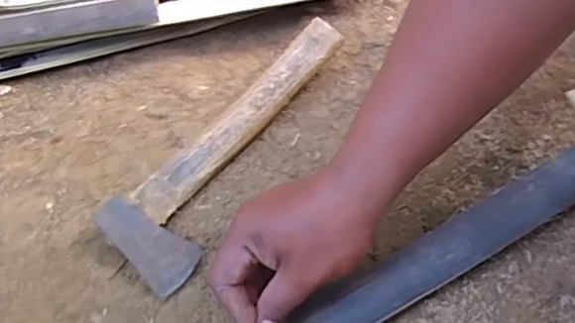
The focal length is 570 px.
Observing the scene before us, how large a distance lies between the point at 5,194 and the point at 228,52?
24.3cm

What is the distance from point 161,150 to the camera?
50.7cm

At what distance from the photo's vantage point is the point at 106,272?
457 mm

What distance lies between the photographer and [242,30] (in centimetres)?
57.7

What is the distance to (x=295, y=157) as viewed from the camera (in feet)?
1.611

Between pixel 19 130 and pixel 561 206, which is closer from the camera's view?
pixel 561 206

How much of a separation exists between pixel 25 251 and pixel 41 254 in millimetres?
15

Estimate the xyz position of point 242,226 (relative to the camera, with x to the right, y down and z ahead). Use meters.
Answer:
(-0.029, 0.042, 0.371)

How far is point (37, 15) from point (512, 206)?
0.469m

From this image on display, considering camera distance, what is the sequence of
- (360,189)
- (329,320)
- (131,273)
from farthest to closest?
(131,273) > (329,320) > (360,189)

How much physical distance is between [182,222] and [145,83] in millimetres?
157

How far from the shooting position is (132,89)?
0.552m

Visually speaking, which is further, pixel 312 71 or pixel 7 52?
pixel 7 52

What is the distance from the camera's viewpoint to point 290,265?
1.192 ft

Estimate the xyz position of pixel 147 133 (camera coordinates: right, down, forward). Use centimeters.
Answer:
(-12.7, -2.6, 52.0)

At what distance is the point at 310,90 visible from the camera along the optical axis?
537 mm

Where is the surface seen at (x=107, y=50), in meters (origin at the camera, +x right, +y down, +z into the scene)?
(-0.180, -0.112, 0.575)

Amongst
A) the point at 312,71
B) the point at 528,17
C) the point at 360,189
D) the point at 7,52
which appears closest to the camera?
the point at 528,17

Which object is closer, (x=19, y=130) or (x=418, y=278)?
(x=418, y=278)

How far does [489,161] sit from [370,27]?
0.182 m

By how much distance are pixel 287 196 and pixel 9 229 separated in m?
0.262

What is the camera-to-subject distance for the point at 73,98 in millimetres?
553

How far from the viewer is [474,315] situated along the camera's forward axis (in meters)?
0.423
